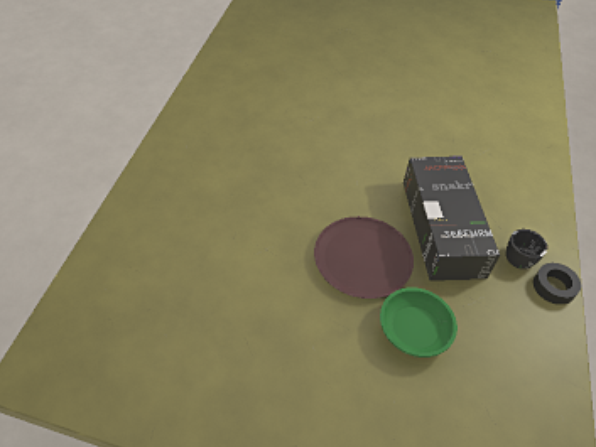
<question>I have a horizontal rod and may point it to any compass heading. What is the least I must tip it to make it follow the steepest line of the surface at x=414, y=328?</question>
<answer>0°.</answer>
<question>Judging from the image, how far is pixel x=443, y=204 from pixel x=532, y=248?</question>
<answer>14.0 centimetres.</answer>
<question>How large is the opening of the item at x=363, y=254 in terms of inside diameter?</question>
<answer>13.1 centimetres.</answer>
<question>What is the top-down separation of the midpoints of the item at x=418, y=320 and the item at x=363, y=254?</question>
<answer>11.9 centimetres.</answer>
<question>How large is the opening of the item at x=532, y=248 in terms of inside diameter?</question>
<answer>4.1 centimetres.</answer>
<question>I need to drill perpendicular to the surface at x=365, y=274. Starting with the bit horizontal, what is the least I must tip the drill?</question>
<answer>90°.</answer>
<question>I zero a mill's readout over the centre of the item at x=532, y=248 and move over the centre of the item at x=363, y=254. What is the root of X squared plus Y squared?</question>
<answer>21.9 centimetres.</answer>
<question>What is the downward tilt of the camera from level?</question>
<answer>52°.</answer>
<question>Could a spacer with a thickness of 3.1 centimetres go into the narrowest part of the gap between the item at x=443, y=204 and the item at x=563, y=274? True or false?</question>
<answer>True.</answer>
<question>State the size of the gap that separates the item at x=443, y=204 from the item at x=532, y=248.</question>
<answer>3.2 centimetres.</answer>
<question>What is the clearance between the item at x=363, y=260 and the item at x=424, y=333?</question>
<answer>0.8 centimetres.</answer>
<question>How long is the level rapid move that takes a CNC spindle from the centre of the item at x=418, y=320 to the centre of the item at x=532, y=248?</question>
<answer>19.7 centimetres.</answer>
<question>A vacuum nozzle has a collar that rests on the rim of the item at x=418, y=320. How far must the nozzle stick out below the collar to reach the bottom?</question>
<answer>1.8 centimetres.</answer>
